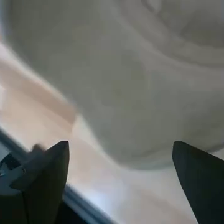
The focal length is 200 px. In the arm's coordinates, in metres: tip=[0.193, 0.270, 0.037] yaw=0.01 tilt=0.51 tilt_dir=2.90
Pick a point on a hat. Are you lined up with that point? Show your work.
Hat: at (152, 74)
Going straight down, the gripper lands at: (149, 122)
Gap right in the picture ≈ -0.001 m
Gap up in the picture ≈ 0.036 m
Picture right, in the arm's axes = (cos(yaw), sin(yaw)) = (cos(0.01), sin(0.01)) = (1.000, 0.010)
Picture up, in the arm's axes = (-sin(yaw), cos(yaw)) = (-0.010, 1.000)
Move = gap right × picture right + gap up × picture up = -0.001 × (1.000, 0.010) + 0.036 × (-0.010, 1.000) = (-0.001, 0.036) m
Goal = tip + move = (0.193, 0.270) + (-0.001, 0.036) = (0.192, 0.306) m
Distance to move = √((-0.001)² + 0.036²) = 0.036 m
Lined up (within 0.02 m)? 0.036 ≥ 0.02, so no
